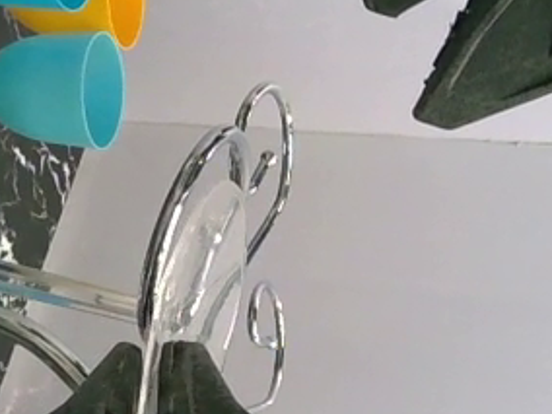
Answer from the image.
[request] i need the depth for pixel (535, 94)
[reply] The distance from the camera to pixel (535, 94) is 21 centimeters.
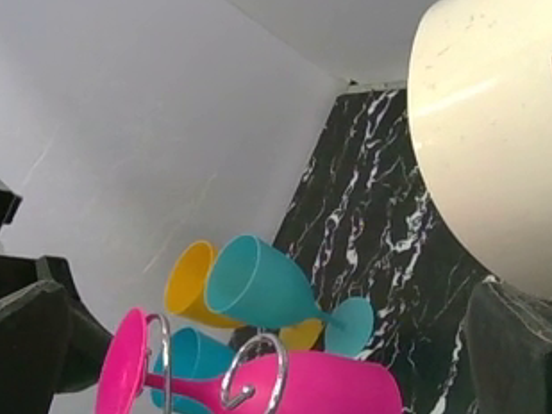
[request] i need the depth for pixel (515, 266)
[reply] The distance from the camera to pixel (515, 266) is 44 centimeters.
